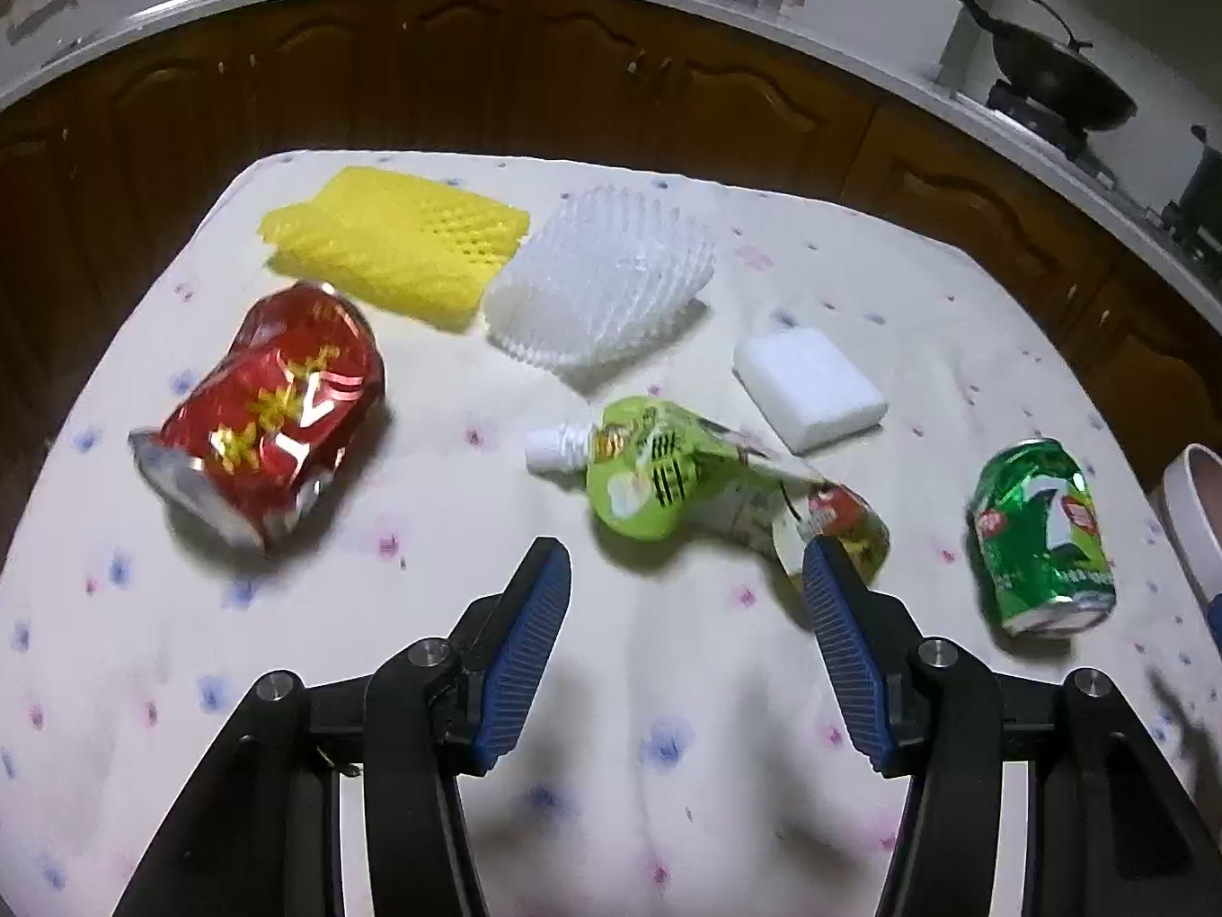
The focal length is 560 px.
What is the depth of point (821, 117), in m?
0.82
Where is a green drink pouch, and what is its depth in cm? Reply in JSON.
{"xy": [673, 478], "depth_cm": 17.5}
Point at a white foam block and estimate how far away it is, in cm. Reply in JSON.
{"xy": [812, 388], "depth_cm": 25.1}
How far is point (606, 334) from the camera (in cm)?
23.0
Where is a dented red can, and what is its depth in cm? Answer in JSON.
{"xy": [264, 415], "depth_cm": 14.6}
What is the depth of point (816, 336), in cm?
28.1
